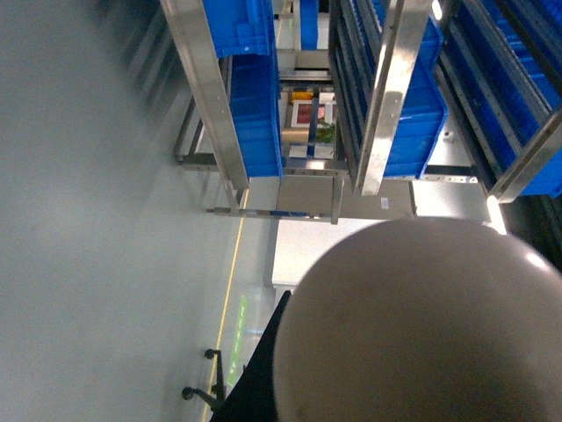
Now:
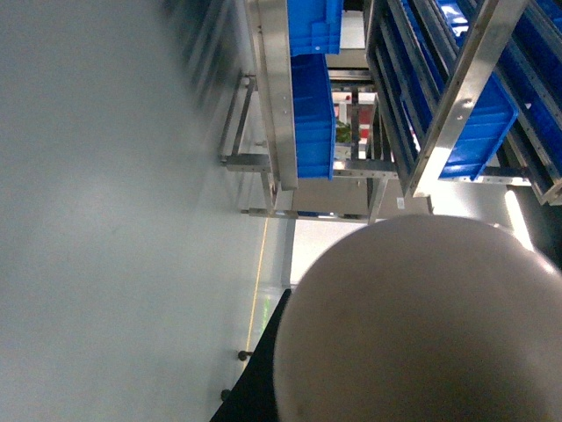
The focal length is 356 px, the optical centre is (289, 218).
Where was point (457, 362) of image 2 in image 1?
on the gripper
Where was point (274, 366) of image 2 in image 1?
on the gripper
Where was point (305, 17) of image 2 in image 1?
[229, 17]
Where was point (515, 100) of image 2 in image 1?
[465, 100]
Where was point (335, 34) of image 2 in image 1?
[261, 35]
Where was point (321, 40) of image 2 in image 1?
[248, 41]
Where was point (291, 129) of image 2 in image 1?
[231, 128]
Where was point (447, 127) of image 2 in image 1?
[381, 126]
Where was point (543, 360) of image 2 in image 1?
on the gripper
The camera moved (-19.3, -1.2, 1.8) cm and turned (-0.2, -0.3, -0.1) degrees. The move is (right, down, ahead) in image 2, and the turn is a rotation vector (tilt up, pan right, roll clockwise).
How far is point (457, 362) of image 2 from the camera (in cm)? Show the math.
In image 1: it moves with the camera, so can't triangulate
Depth by eye ≈ 7.7 cm
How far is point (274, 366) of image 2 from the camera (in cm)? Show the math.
In image 1: it moves with the camera, so can't triangulate
Depth by eye ≈ 9.6 cm
